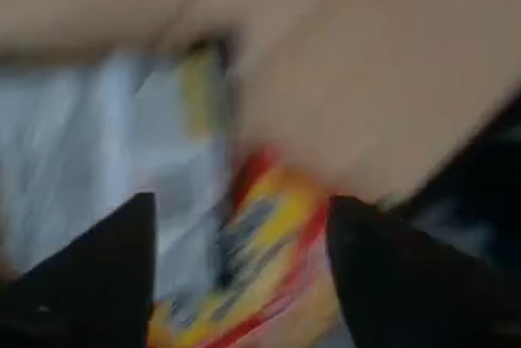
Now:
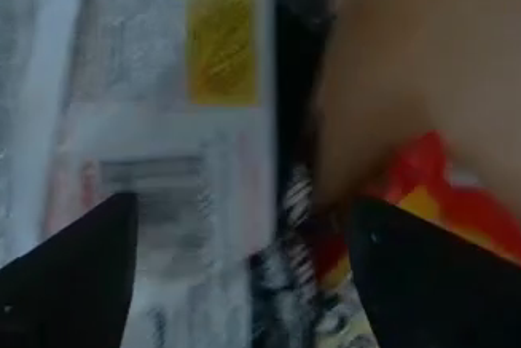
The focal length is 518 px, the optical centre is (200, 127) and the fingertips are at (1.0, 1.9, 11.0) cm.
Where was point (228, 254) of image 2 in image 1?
[202, 210]
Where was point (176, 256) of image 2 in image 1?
[174, 216]
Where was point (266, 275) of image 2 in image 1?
[220, 216]
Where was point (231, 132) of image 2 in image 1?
[202, 155]
